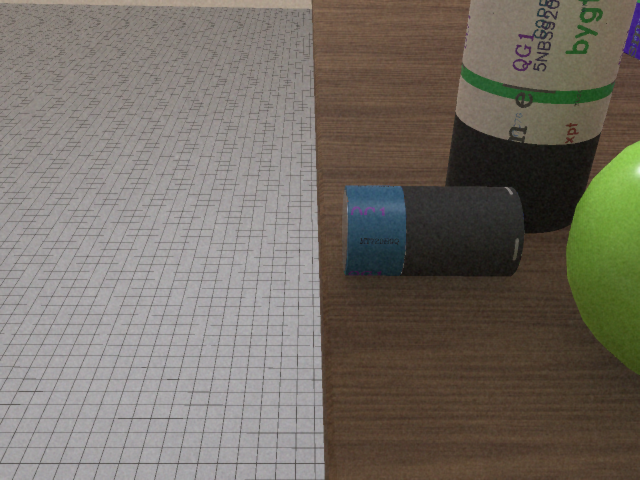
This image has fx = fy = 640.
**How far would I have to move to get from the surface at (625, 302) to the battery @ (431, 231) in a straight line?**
69 millimetres.

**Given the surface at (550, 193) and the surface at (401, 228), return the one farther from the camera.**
The surface at (550, 193).

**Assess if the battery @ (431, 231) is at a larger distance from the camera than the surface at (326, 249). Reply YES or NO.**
NO.

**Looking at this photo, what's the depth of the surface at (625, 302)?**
168 millimetres.

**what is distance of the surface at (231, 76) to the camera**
3257 millimetres.

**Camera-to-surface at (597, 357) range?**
205 millimetres.

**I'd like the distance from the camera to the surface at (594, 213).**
179 millimetres.

